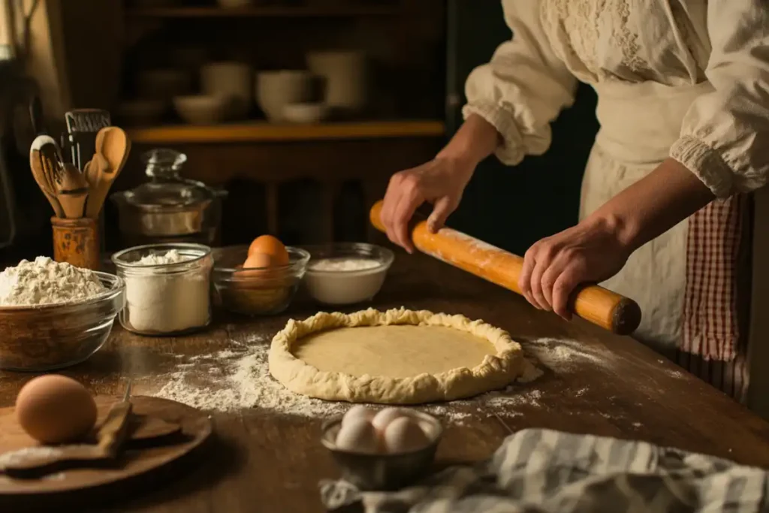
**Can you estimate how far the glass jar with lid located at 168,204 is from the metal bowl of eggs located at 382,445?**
0.8 m

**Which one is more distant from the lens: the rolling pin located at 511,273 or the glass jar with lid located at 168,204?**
the glass jar with lid

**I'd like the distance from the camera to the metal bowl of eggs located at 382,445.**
1.3 m

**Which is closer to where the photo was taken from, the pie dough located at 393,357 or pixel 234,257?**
the pie dough located at 393,357

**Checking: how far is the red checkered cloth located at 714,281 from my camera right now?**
1.9 m

